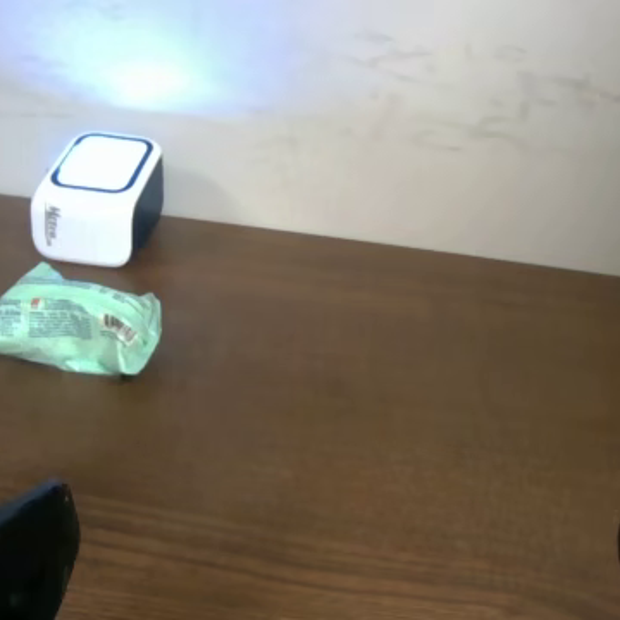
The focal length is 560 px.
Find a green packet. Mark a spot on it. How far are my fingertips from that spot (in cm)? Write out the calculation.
Where the fingertips would meet: at (345, 513), depth ≈ 9.5 cm
Green packet: at (73, 326), depth ≈ 35.4 cm
Forward = object depth − fingertip depth = 35.4 − 9.5 = 25.9 cm
Right of the fingertips ≈ -17.3 cm
Down from the fingertips ≈ -2.3 cm
Straight-line distance = √(forward² + right² + down²) = √(25.9² + (-17.3)² + (-2.3)²) = 31.2 cm
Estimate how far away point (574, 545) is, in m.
0.301
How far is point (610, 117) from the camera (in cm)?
54.0
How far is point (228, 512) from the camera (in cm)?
29.4
